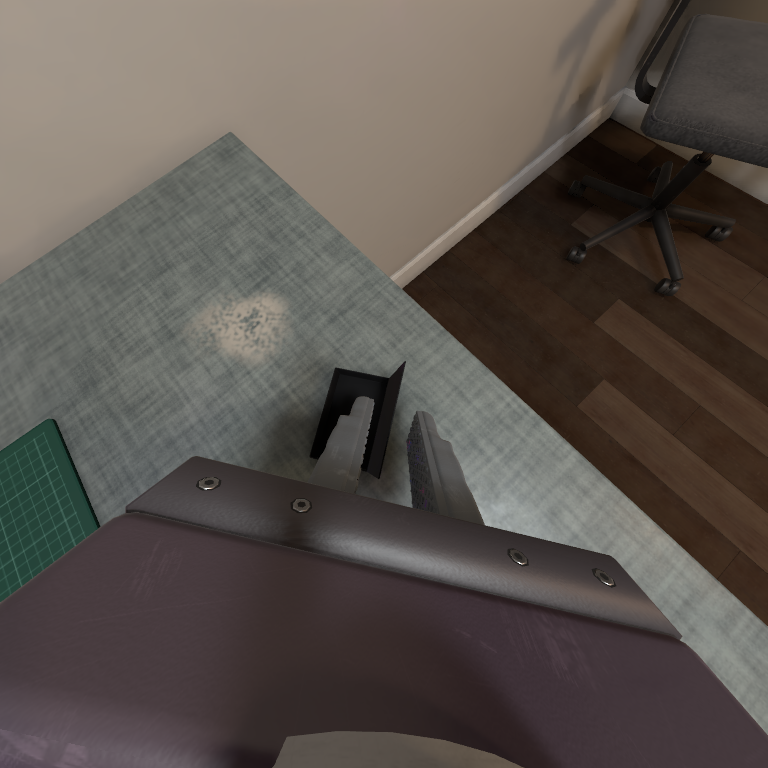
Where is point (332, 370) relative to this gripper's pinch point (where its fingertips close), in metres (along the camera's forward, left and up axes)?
(0.089, 0.053, 0.037)

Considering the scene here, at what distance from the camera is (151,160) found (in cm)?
38.3

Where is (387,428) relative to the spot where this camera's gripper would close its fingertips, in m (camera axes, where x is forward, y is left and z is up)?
(0.010, 0.002, -0.006)

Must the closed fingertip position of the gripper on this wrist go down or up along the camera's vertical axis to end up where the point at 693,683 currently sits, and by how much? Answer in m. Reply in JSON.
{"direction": "down", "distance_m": 0.025}

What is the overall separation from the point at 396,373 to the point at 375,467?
2.77 inches

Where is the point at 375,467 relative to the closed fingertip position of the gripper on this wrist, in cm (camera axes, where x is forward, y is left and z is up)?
(1.4, 1.0, -3.3)

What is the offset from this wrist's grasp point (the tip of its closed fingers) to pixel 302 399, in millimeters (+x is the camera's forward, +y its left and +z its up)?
(84, 80, 10)

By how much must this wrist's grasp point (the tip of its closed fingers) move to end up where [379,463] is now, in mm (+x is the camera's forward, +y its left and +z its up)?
(4, 7, -28)

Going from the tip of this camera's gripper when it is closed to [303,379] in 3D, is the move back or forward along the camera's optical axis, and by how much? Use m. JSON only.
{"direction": "forward", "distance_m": 0.089}

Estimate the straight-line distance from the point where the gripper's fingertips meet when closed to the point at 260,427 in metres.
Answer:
0.142

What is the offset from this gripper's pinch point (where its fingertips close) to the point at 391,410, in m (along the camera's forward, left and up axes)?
(0.013, -0.001, 0.006)

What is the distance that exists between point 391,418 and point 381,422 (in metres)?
0.036

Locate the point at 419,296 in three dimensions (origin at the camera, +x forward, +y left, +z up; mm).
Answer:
(1103, -136, 335)

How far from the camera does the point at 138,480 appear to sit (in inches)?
10.18

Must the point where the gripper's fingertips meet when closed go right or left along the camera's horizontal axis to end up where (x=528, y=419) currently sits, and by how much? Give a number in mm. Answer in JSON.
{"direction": "right", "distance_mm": 120}

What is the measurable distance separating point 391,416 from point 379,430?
3.6 cm

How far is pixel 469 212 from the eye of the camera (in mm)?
1071

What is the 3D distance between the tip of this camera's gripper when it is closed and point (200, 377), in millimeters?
210

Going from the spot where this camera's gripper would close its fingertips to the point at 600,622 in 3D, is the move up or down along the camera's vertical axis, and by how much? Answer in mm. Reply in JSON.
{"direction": "down", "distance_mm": 21}

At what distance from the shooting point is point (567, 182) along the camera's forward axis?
1197 millimetres
